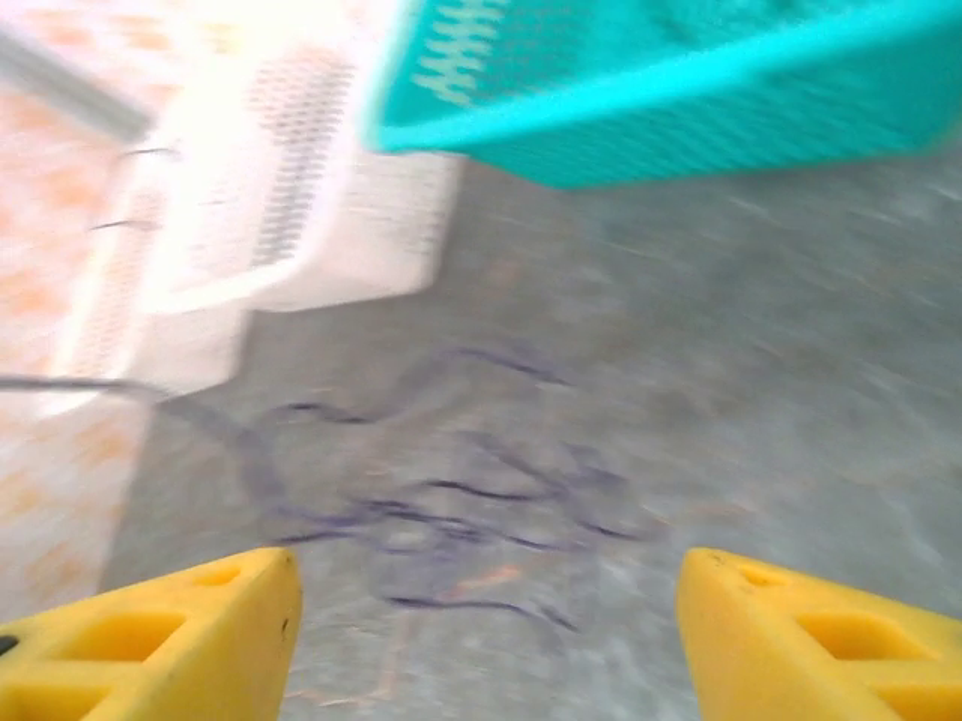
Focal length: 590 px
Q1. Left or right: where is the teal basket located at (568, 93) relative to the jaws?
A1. My answer: right.

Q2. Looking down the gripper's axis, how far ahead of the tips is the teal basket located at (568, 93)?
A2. Looks like 0.146 m.

